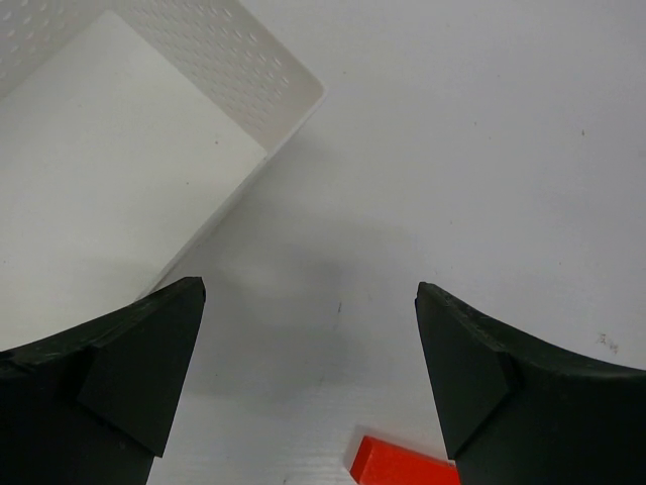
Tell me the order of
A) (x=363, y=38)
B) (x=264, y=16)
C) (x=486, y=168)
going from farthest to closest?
1. (x=486, y=168)
2. (x=363, y=38)
3. (x=264, y=16)

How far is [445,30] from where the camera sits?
0.28m

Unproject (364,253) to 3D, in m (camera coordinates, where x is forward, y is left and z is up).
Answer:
(0.254, -0.027, -0.004)

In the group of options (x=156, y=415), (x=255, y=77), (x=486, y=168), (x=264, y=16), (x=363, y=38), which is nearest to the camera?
(x=156, y=415)

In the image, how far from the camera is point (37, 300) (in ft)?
0.65

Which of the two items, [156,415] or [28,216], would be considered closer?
[156,415]

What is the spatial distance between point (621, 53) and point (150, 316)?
0.42 m

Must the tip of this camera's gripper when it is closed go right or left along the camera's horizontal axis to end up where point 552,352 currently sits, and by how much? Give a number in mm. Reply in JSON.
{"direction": "right", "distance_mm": 54}

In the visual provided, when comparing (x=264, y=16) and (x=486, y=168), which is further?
(x=486, y=168)

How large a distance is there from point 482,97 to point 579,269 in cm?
15.6

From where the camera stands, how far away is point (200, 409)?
0.22m

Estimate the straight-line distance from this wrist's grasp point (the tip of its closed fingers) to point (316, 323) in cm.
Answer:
9.8

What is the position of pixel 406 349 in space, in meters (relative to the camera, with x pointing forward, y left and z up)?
(0.261, -0.055, -0.068)

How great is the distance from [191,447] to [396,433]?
12.7cm

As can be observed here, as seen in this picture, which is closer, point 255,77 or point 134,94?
point 255,77

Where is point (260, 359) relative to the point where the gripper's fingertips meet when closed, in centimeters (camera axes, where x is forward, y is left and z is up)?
(8.2, 3.0, -4.9)

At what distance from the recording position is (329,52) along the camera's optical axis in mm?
252

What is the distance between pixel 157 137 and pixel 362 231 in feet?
0.43

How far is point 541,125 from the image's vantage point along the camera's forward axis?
1.004ft

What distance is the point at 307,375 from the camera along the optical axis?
0.24 metres

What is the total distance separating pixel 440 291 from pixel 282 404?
145mm

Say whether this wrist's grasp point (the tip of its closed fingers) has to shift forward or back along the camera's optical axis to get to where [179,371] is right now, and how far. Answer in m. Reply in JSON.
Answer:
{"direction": "back", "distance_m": 0.021}

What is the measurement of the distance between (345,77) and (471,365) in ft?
0.70

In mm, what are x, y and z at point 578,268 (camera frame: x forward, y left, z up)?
(313, -204, -18)

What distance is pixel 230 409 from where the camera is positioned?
8.84 inches

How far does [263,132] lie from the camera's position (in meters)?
0.22

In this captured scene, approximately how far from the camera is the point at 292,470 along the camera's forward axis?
23.4 centimetres
